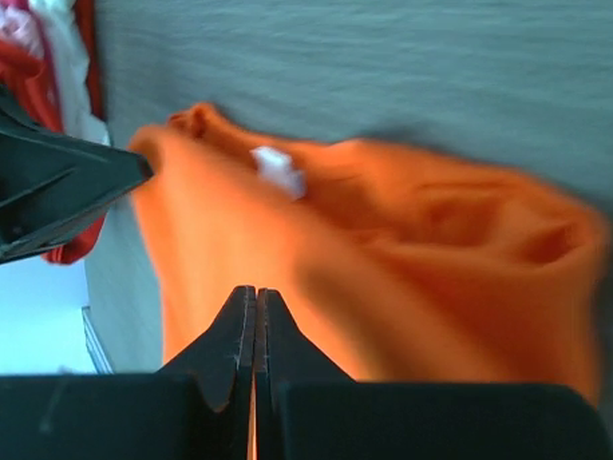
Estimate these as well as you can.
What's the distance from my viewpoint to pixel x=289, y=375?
82mm.
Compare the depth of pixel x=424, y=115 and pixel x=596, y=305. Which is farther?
Pixel x=424, y=115.
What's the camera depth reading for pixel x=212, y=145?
262mm.
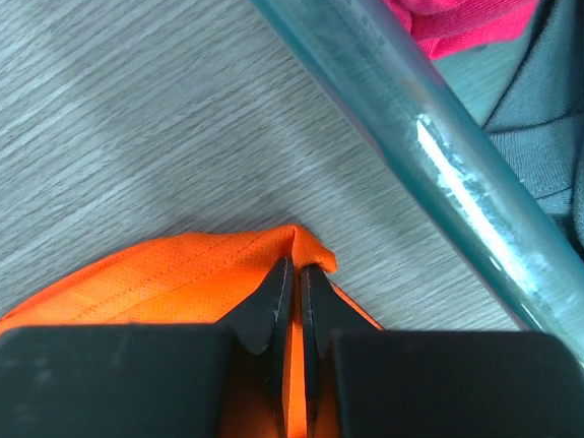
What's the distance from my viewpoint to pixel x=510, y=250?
96mm.
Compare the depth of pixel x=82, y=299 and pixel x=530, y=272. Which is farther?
Pixel x=82, y=299.
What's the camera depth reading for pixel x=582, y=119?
129mm.
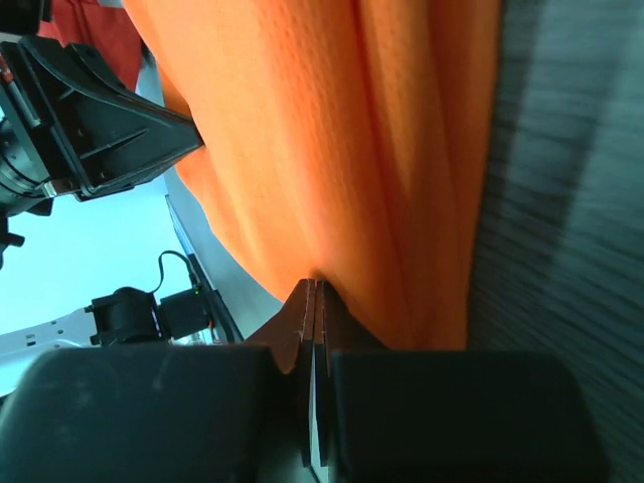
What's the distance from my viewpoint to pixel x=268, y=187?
168mm.
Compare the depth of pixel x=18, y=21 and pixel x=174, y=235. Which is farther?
Pixel x=174, y=235.
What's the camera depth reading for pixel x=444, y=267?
100mm.
